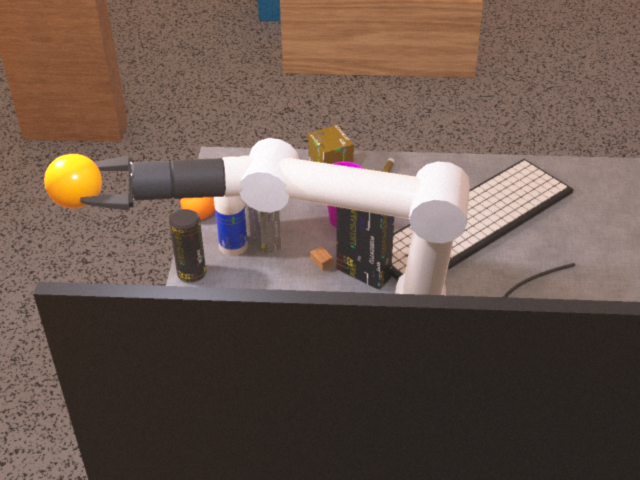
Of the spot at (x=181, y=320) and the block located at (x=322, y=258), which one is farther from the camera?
the block located at (x=322, y=258)

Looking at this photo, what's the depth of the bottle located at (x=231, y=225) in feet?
5.7 ft

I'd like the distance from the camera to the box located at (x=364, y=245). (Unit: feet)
5.5 ft

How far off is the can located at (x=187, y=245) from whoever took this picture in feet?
5.5 ft

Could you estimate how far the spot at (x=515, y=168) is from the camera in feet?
6.4 ft

